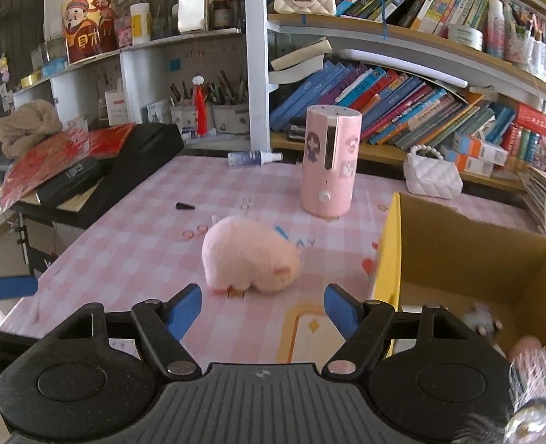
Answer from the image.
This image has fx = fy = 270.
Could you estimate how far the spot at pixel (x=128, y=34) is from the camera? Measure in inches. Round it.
Approx. 22in
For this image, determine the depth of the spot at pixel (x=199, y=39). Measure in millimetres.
Approx. 701mm
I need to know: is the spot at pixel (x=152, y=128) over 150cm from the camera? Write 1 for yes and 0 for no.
0
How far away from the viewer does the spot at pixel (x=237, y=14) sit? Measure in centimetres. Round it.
Approx. 52cm
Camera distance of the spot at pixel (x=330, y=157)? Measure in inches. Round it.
Approx. 14in
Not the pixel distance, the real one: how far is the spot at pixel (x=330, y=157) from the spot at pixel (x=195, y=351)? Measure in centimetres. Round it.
Approx. 29cm
